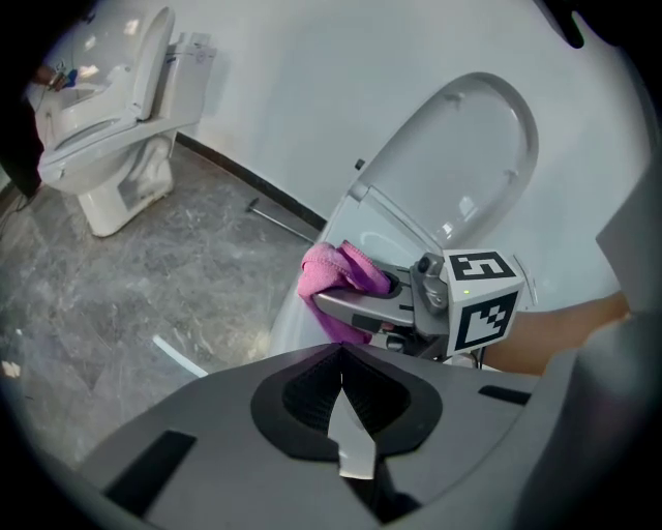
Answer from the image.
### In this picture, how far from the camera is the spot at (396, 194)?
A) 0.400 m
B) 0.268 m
A) 0.400 m

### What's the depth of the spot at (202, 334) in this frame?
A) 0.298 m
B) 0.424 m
B) 0.424 m

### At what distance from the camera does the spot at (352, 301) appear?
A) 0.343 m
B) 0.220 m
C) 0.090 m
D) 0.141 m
D) 0.141 m

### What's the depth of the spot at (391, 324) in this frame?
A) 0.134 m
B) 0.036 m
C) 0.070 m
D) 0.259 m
A) 0.134 m

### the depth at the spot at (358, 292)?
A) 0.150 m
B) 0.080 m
A) 0.150 m

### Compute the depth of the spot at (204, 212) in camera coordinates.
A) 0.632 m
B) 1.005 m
A) 0.632 m

